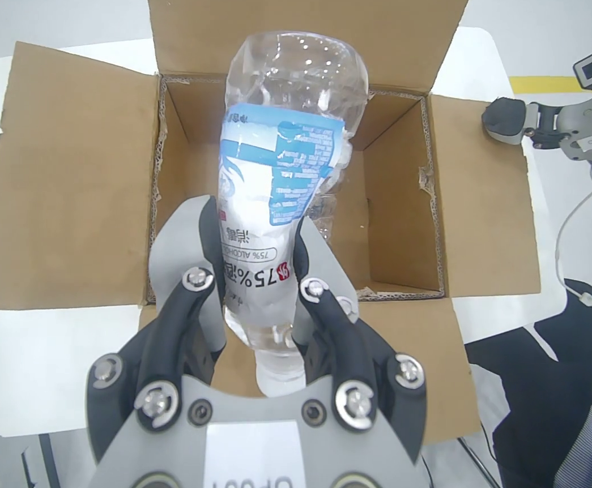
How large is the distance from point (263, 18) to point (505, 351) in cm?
88.4

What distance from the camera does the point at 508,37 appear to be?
4.620 feet

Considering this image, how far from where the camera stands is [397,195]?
0.373 metres

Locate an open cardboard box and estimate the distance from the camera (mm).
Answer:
(62, 167), 199 mm

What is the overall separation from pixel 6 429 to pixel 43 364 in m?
0.109

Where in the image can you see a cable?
(558, 252)

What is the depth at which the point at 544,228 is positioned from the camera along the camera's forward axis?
53.9cm

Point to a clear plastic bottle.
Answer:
[291,138]

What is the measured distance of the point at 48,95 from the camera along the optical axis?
192mm

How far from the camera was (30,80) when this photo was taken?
0.183 meters

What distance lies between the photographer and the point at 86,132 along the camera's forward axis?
20.9 centimetres

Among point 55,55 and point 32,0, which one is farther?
point 32,0

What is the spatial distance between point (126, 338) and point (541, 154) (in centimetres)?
188.5

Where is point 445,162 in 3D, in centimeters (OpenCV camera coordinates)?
(16.4, -9.0, 30.7)

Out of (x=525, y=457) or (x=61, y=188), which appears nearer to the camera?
(x=61, y=188)

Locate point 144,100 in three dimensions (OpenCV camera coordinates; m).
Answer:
(-0.148, -0.140, 0.238)

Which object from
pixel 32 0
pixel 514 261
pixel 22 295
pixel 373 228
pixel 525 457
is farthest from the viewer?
pixel 32 0

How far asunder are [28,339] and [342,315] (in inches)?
18.93

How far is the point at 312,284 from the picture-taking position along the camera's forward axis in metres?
0.096

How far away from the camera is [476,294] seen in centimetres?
30.1
